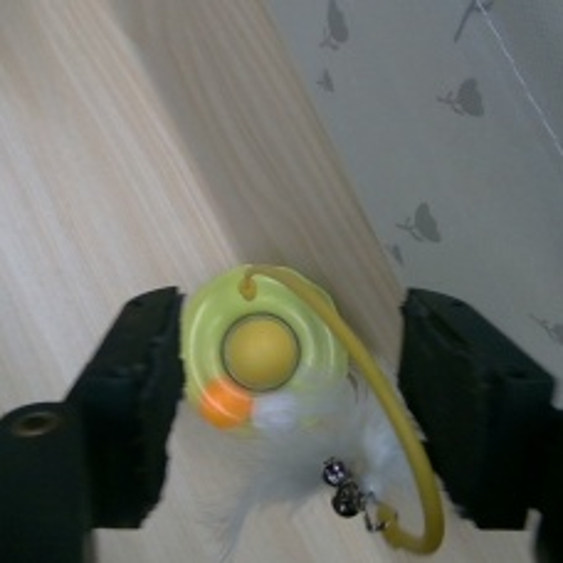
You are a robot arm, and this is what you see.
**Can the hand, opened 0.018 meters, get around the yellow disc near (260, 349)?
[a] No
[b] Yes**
[a] No

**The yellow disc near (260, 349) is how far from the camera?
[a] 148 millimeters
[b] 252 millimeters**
[b] 252 millimeters

